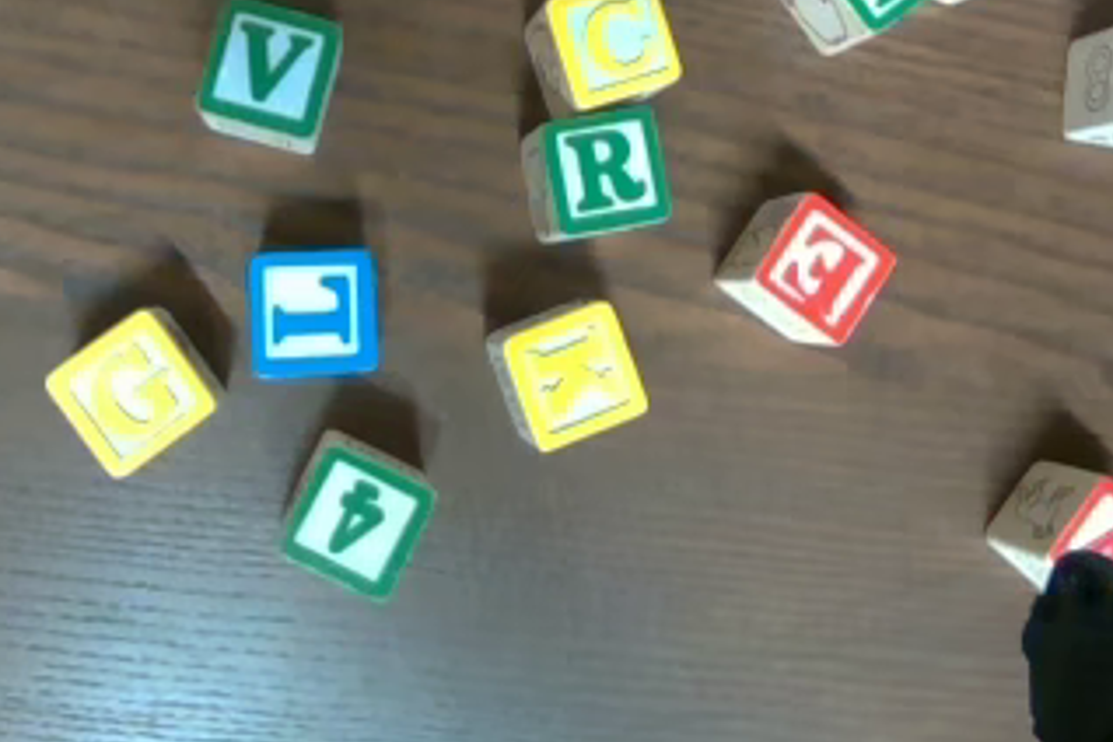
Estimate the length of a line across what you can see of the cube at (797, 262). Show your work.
Real size ~ 3.7 cm
Opposite edges: (750, 227), (865, 313)
Size in the image = sqrt((865 - 750)**2 + (313 - 227)**2) = 144 px
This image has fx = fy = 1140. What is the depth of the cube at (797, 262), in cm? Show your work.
Distance from the camera = focal length * real size / size in the image = 1140 * 3.7 / 144 = 29.3 cm
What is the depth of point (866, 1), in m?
0.30
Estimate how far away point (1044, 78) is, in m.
0.34
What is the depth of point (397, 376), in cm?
30.9
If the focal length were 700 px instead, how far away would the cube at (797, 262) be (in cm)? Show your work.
Distance from the camera = focal length * real size / size in the image = 700 * 3.7 / 144 = 18.0 cm
